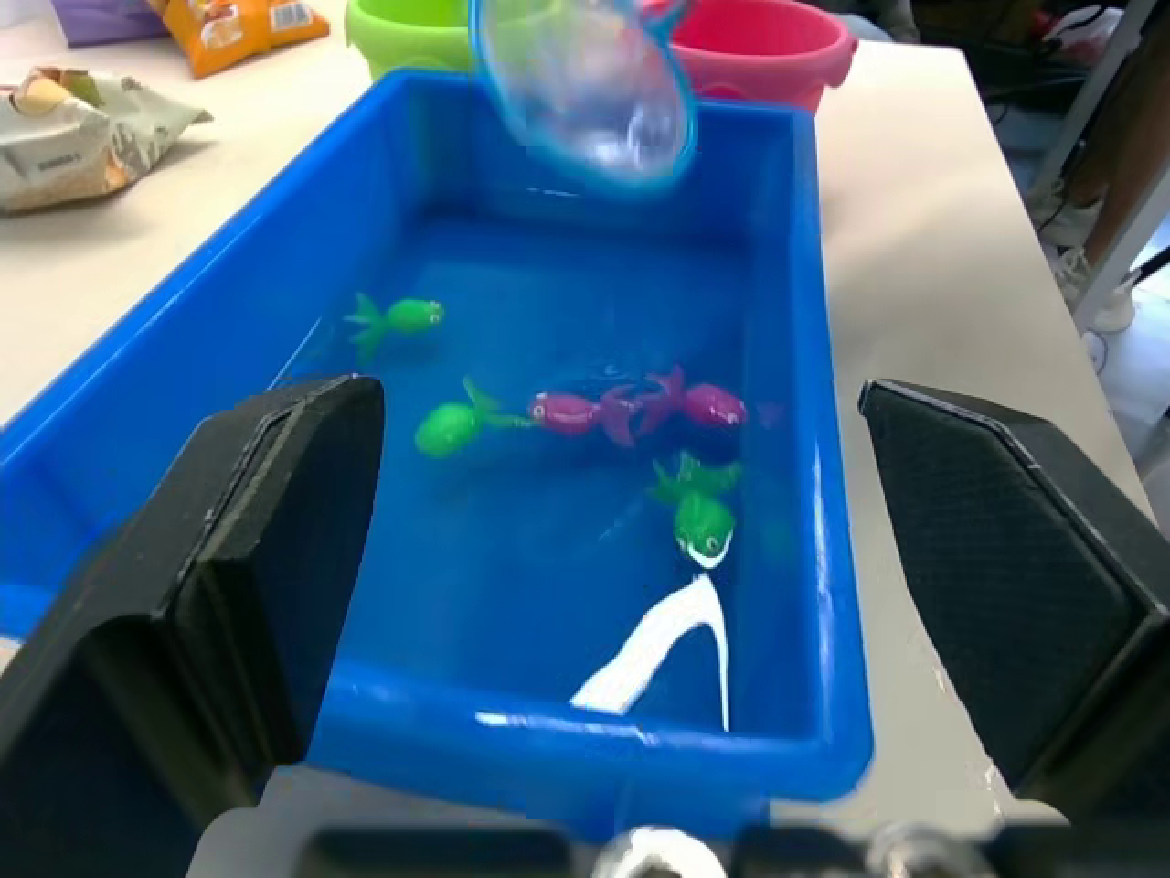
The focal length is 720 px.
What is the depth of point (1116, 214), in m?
1.189
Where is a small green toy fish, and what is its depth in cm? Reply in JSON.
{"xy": [412, 315], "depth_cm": 28.6}
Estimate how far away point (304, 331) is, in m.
0.268
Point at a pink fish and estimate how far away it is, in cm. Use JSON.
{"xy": [562, 412], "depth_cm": 24.2}
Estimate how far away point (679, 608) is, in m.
0.201
